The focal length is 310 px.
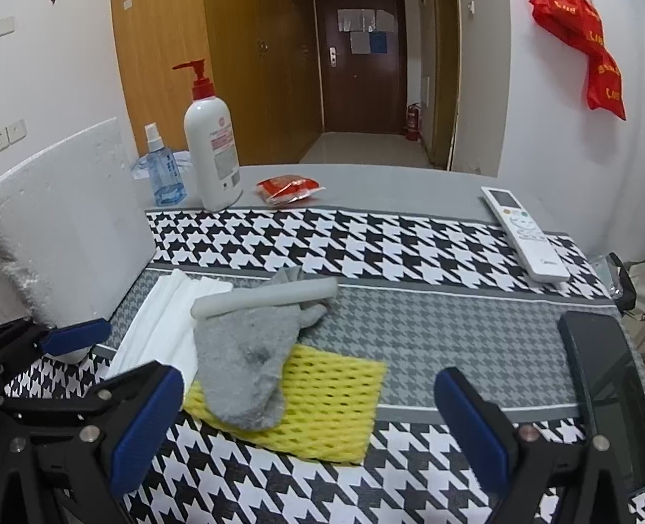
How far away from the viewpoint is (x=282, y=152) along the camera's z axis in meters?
2.237

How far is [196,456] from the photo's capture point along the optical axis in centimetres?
13.7

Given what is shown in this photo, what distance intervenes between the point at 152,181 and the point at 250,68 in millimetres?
1520

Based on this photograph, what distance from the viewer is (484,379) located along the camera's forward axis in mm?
170

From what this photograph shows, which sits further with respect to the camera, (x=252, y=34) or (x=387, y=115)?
(x=387, y=115)

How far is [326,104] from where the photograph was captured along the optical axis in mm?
3418

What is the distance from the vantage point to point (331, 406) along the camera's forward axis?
15.3 cm

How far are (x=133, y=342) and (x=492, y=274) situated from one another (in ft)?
1.039

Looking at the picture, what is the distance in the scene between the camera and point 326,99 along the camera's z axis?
3374 mm

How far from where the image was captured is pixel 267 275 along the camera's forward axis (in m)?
0.267

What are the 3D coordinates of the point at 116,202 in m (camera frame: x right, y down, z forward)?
(-0.191, -0.059, 0.233)

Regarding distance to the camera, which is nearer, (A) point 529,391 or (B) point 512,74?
(A) point 529,391

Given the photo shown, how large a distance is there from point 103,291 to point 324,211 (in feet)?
0.824

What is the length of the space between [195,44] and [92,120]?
24.57 inches

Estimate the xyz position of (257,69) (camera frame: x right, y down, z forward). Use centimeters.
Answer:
(-38.9, -121.6, 159.4)

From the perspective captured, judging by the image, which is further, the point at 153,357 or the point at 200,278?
the point at 200,278

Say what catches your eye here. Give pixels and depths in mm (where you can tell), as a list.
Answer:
- remote [526, 232]: 274 mm
- small spray bottle [162, 172]: 389 mm
- yellow foam net [333, 410]
- red packet [291, 187]: 358 mm
- black phone [610, 385]
- pump bottle [211, 142]: 325 mm

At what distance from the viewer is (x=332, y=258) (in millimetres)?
281
